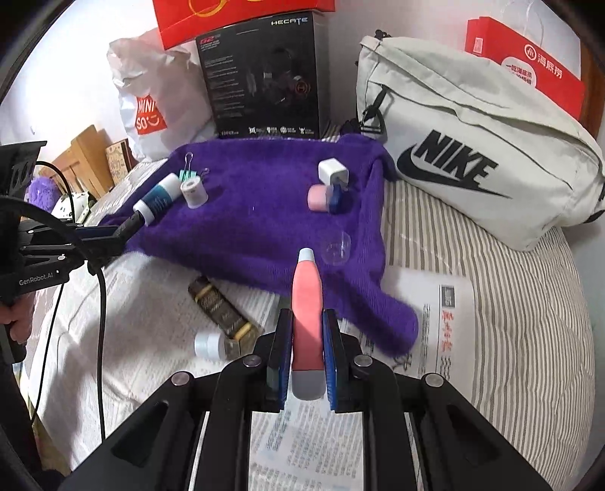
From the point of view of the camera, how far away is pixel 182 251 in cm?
19.2

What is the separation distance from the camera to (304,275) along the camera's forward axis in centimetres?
13.2

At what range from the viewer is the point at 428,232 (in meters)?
0.229

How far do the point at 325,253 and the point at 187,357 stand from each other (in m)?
0.155

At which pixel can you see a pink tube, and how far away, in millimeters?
[307, 302], 120 millimeters

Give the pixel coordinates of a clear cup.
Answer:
(338,247)

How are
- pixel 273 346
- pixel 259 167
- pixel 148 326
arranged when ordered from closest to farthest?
1. pixel 273 346
2. pixel 148 326
3. pixel 259 167

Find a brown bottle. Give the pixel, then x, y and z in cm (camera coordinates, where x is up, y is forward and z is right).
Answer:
(221, 312), at (-4.6, 18.0, -7.1)

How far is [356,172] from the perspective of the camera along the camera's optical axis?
10.77 inches

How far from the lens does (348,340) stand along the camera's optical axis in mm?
91

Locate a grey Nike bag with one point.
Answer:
(477, 151)

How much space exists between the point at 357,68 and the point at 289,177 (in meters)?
0.264

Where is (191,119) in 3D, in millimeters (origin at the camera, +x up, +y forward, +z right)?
(263, 349, -223)

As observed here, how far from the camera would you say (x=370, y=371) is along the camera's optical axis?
0.068m

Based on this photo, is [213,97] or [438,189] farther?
[213,97]

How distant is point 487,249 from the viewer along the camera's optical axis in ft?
0.687

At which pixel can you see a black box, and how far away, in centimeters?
[265, 76], 28.8 centimeters

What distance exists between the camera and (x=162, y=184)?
0.262 m

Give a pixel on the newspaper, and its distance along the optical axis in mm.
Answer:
(314, 446), 118 mm

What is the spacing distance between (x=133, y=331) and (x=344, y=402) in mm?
222

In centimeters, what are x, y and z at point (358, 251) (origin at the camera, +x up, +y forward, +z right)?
(0.4, 17.8, 4.0)

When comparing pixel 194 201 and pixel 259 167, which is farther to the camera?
pixel 259 167

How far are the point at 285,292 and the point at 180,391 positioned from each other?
5.20 inches
